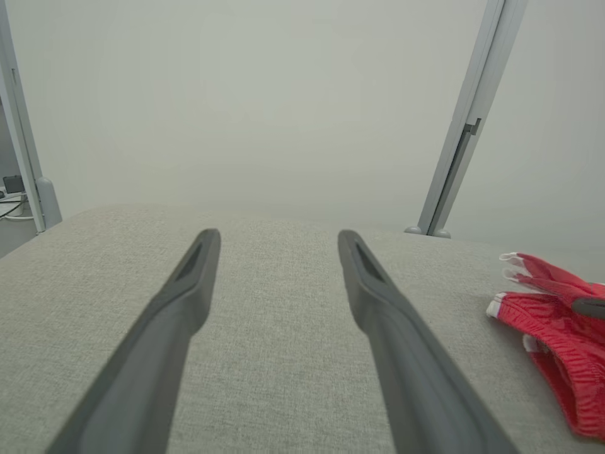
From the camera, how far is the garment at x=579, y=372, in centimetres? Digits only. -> 21
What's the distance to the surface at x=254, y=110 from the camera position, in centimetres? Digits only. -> 68
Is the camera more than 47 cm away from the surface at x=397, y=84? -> yes
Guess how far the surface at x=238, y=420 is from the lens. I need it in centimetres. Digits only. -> 20
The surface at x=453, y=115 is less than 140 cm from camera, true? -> yes
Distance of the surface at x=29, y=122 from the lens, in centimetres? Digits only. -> 74
